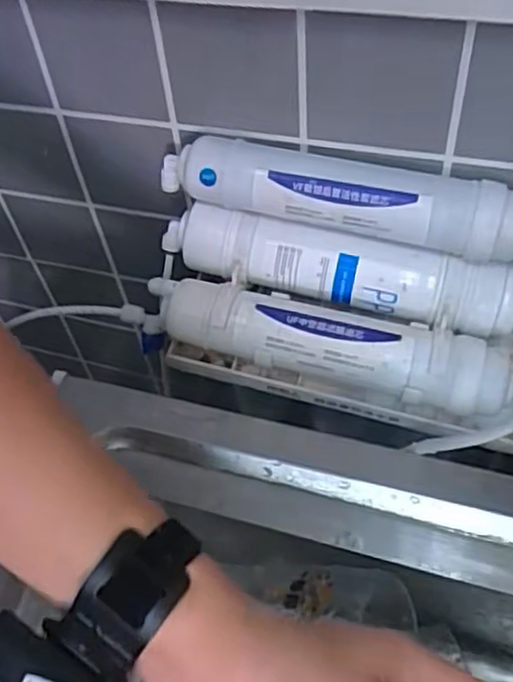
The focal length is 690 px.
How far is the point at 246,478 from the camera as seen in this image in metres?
0.461

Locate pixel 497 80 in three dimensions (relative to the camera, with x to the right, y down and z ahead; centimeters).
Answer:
(14.9, -16.1, 42.2)

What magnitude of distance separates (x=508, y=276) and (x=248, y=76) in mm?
235

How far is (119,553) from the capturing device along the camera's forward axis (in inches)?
11.78

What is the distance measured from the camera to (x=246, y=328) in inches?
18.76

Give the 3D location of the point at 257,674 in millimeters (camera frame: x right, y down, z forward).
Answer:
(0, 131, 286)

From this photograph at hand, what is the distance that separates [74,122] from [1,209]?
6.78 inches

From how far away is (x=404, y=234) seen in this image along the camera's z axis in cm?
46.5

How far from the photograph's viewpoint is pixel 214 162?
0.486 metres

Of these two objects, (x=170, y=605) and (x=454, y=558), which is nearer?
(x=170, y=605)

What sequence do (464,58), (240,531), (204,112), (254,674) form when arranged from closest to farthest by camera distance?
(254,674) → (464,58) → (240,531) → (204,112)

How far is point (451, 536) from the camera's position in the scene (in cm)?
43.0

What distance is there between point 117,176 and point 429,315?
0.281 meters

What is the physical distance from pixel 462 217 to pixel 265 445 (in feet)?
0.642

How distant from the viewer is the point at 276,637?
0.290m

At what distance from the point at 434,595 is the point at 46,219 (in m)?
0.460

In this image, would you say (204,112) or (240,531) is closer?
(240,531)

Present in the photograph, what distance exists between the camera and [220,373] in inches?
20.25

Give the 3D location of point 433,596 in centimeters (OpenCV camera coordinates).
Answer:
(11.2, 16.0, 45.9)

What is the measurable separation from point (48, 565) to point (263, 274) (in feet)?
0.868

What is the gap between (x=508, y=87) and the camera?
16.74 inches

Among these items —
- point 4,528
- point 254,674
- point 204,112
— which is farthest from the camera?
point 204,112

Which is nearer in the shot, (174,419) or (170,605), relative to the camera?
(170,605)
